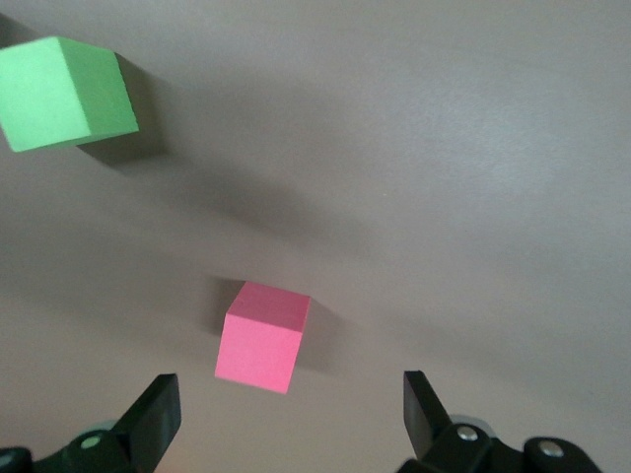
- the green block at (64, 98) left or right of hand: left
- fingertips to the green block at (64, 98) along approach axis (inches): 4
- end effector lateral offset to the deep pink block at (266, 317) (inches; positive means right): -1
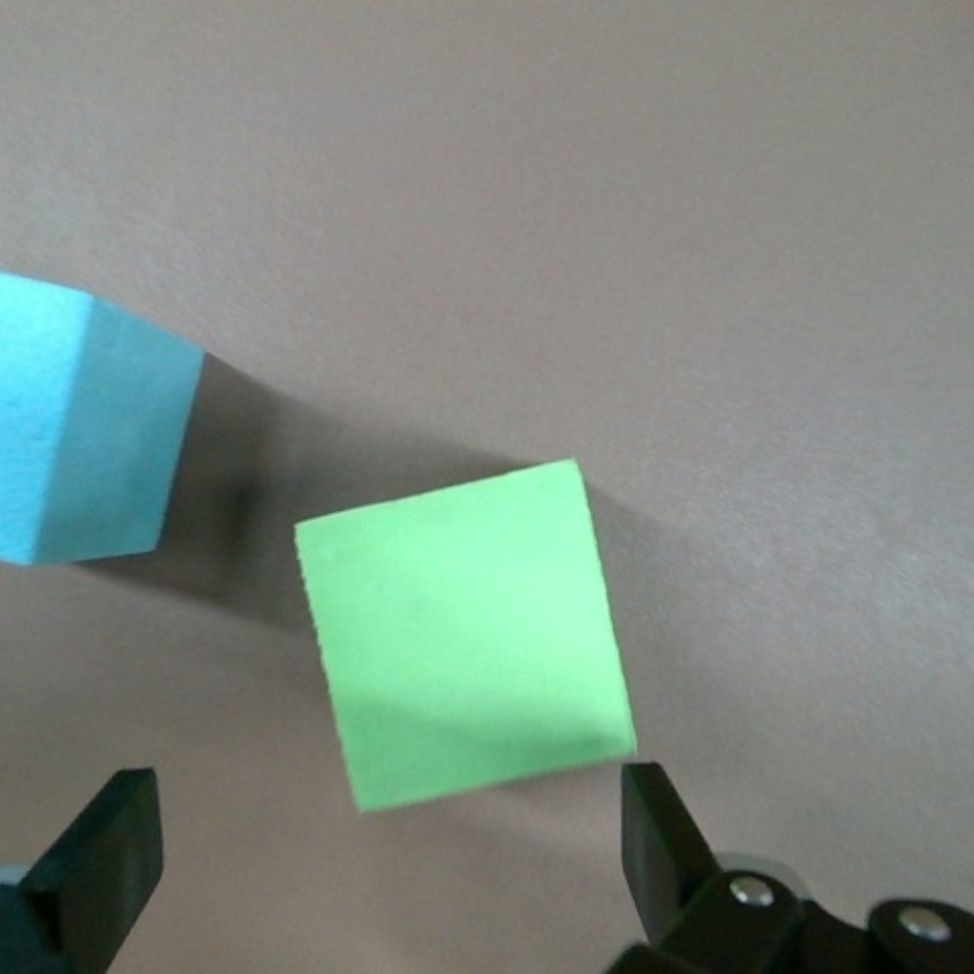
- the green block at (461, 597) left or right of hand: right
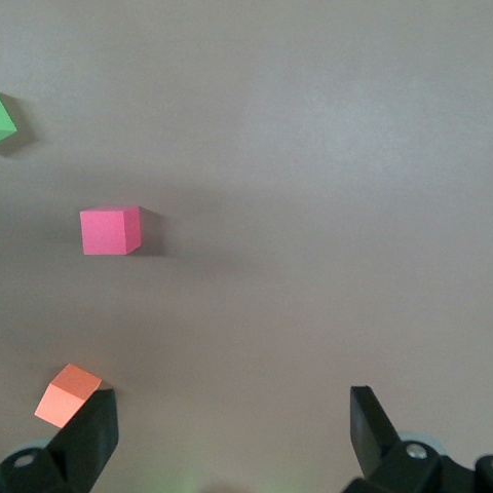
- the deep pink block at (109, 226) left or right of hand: left
